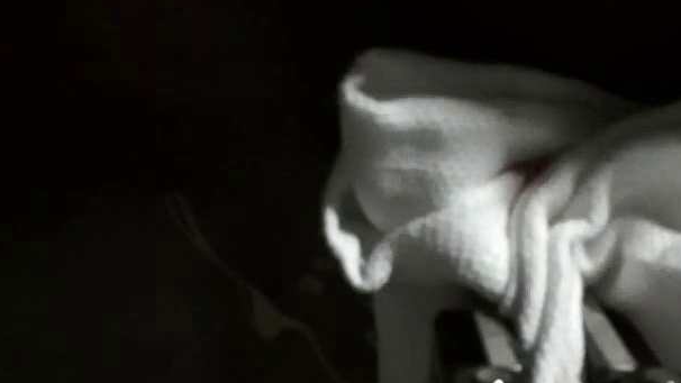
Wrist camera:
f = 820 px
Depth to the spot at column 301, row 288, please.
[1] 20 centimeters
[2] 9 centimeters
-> 1
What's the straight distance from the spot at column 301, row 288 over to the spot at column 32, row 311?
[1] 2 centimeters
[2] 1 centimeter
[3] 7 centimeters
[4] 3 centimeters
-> 3
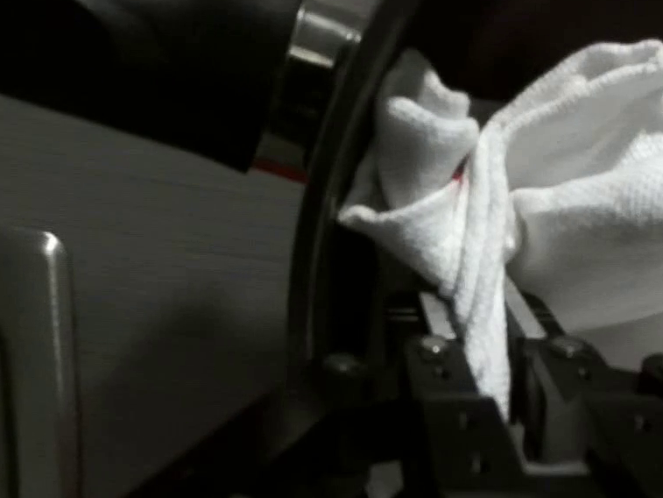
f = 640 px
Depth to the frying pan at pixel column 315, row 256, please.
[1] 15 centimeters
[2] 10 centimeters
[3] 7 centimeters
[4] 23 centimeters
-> 1
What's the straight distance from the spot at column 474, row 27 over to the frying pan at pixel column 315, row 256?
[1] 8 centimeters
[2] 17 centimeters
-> 1
